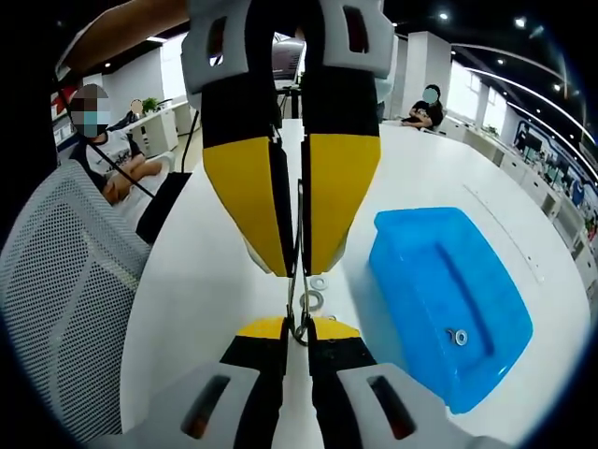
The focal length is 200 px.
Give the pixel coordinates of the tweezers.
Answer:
(300, 233)

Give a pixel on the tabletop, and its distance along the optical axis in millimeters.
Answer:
(188, 281), 162 millimeters

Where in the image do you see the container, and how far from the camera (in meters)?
(416, 267), 0.176 meters

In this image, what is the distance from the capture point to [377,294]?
159 millimetres

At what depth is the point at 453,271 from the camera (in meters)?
0.167

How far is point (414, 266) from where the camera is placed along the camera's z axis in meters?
0.177

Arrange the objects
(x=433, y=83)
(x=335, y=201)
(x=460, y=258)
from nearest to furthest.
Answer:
1. (x=335, y=201)
2. (x=460, y=258)
3. (x=433, y=83)

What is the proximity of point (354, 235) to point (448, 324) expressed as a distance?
13.8 cm

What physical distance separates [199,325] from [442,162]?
60.5cm

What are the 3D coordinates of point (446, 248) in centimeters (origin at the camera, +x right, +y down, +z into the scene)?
(17.0, 2.3, 18.6)

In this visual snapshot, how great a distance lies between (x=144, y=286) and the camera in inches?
5.90

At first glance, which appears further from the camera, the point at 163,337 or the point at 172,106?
the point at 172,106

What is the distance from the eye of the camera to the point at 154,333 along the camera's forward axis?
118mm

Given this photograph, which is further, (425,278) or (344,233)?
(425,278)

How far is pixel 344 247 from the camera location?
0.214 ft

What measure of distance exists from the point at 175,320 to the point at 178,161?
283.3cm

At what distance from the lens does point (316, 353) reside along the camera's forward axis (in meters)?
0.070

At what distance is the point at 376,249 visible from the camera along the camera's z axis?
16.2cm

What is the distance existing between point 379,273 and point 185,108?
4.335 m

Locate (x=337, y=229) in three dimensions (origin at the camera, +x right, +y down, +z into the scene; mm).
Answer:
(11, 0, 60)
